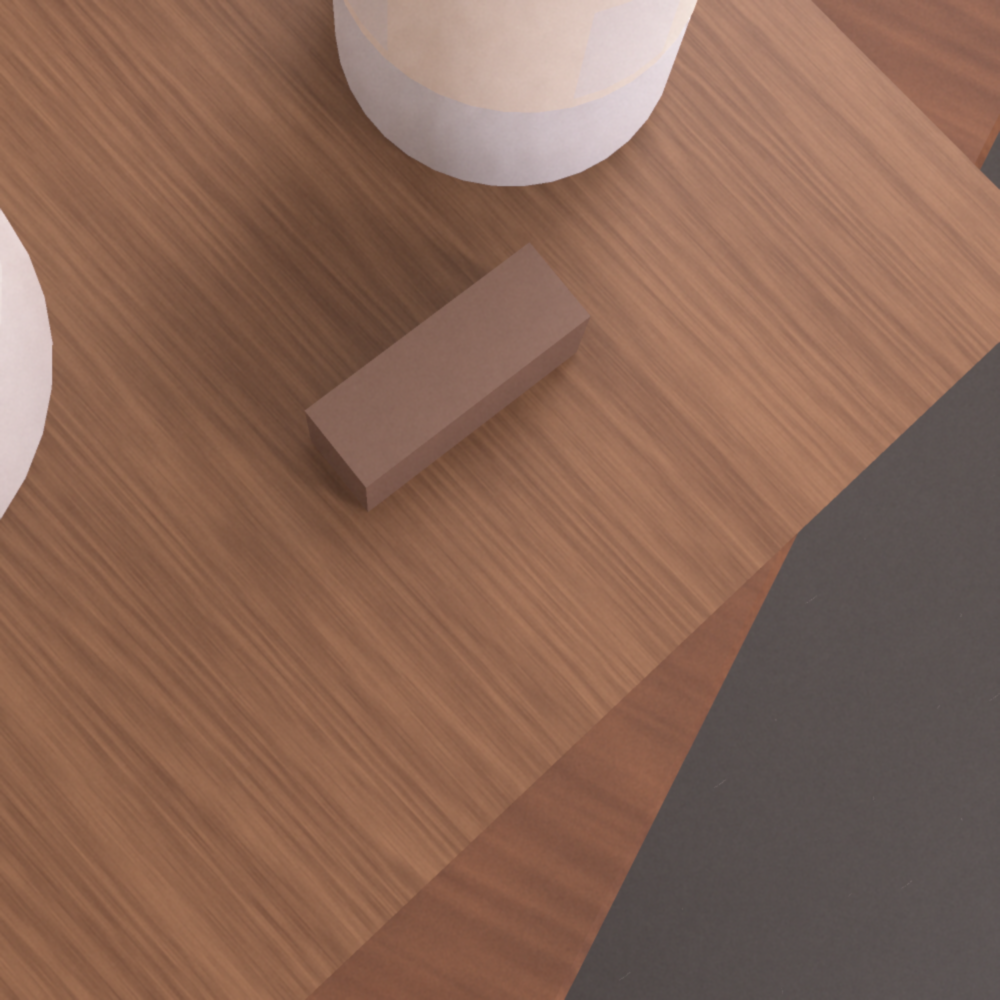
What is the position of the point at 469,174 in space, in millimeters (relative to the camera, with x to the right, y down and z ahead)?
(-7, -70, 373)

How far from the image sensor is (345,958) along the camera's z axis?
0.346 m

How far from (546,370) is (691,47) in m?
0.084

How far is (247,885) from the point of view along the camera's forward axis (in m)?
0.347

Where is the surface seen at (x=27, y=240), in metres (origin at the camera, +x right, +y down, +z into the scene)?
(-0.101, -0.055, 0.369)

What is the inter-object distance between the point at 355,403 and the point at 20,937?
125 millimetres

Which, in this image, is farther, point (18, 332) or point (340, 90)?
point (340, 90)

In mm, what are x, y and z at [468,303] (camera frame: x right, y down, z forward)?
(-6, -39, 344)

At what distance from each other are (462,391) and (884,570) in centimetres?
103.1

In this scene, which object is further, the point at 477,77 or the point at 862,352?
the point at 862,352

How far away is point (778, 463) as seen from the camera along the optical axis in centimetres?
37.0

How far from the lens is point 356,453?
1.107 feet

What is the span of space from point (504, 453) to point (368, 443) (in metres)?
0.039

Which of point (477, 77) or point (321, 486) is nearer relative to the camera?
point (477, 77)

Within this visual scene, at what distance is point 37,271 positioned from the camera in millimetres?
368

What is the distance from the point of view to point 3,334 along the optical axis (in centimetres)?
31.9

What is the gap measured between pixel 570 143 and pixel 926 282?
86 millimetres

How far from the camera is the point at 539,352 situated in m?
0.343

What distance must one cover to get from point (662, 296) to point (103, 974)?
0.182 meters

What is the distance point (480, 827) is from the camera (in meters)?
0.352

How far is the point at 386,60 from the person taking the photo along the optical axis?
0.340 metres
